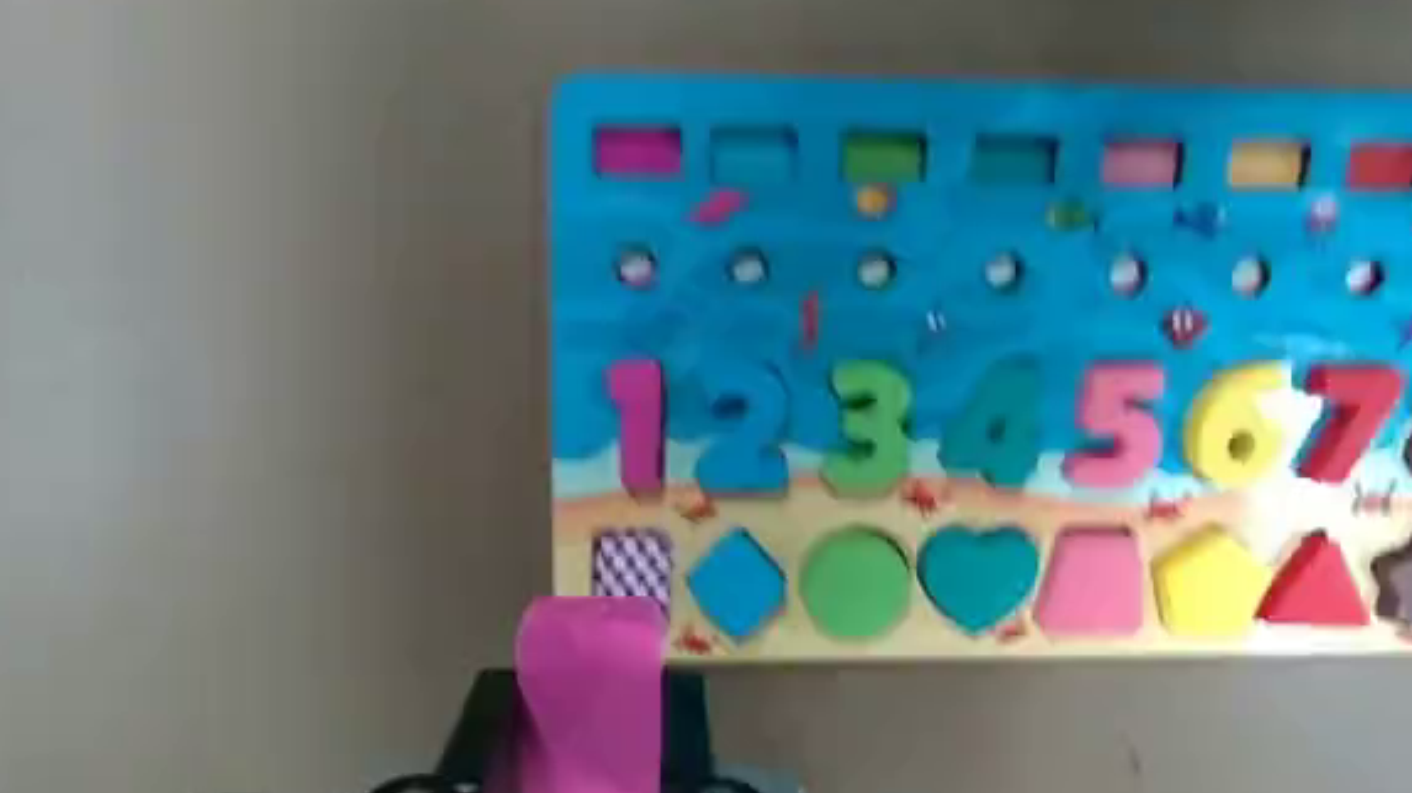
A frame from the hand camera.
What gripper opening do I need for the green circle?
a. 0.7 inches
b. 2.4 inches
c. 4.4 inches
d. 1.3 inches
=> d.
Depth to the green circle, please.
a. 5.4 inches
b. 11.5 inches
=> b.
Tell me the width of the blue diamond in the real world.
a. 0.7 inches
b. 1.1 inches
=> b.
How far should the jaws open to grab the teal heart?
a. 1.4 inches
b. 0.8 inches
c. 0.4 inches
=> a.
